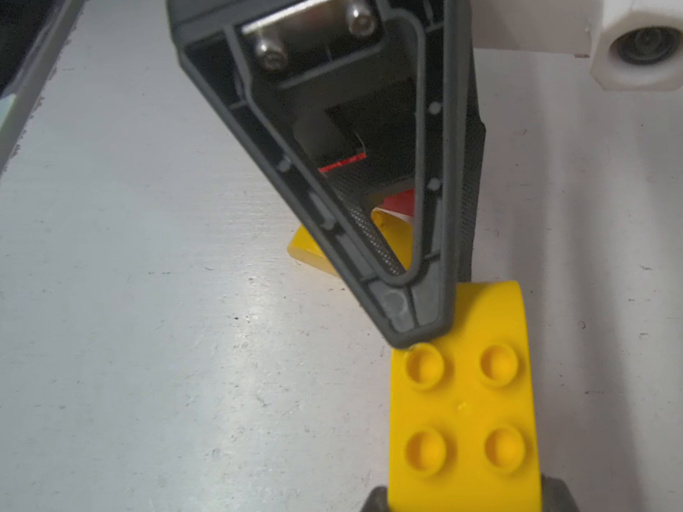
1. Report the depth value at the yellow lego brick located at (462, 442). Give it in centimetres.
Around 8.3 cm
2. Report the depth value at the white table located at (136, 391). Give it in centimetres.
Around 20.9 cm
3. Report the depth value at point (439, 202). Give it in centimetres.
Around 9.2 cm
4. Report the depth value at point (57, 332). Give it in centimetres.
Around 22.8 cm
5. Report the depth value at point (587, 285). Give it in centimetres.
Around 18.7 cm
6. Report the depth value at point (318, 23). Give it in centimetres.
Around 9.6 cm
